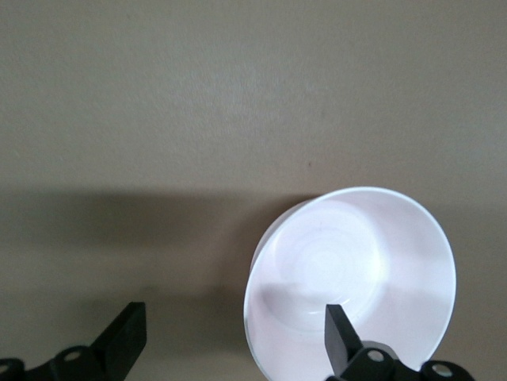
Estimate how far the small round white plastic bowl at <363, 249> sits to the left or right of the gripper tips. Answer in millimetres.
right by 79 mm
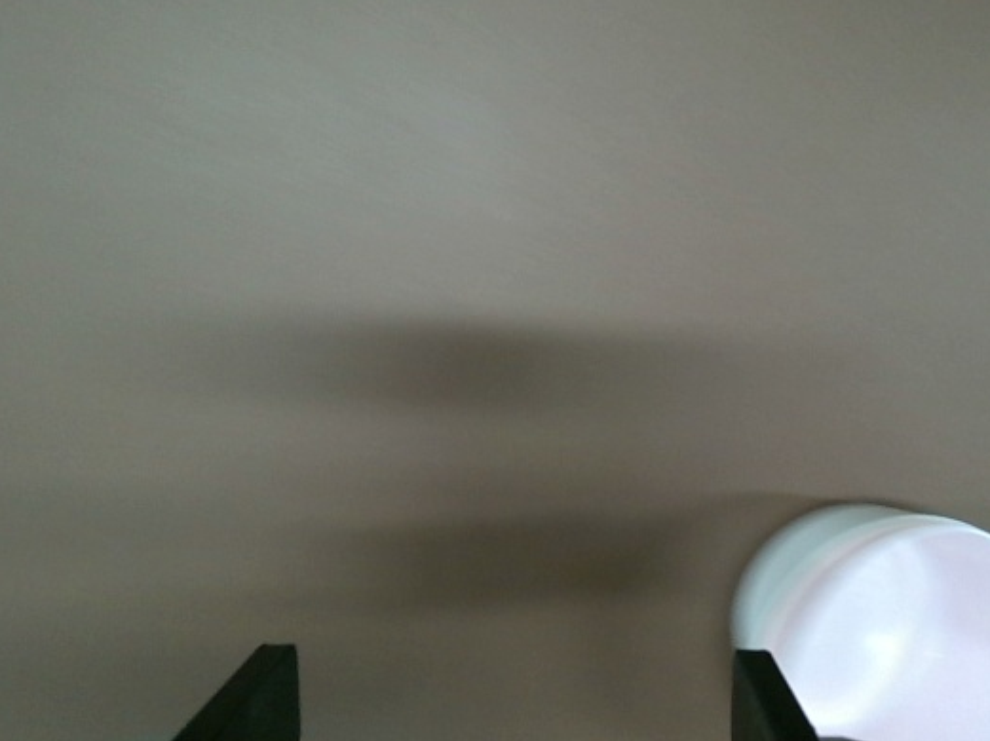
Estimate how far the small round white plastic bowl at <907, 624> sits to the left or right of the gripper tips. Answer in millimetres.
right by 159 mm
